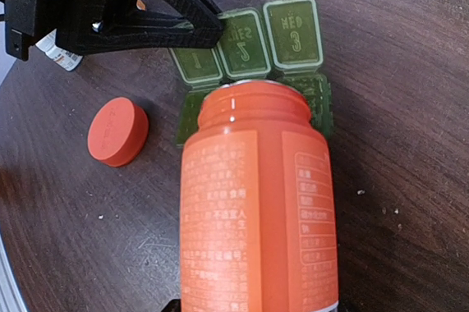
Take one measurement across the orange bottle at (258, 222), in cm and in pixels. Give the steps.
True span: about 4.6 cm
Opposite edges: (181, 224), (335, 221)
Apparent span = sqrt((335 - 181)^2 + (224 - 221)^2) = 154 px
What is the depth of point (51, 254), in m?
0.196
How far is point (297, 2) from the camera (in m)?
0.117
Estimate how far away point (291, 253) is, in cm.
6.7
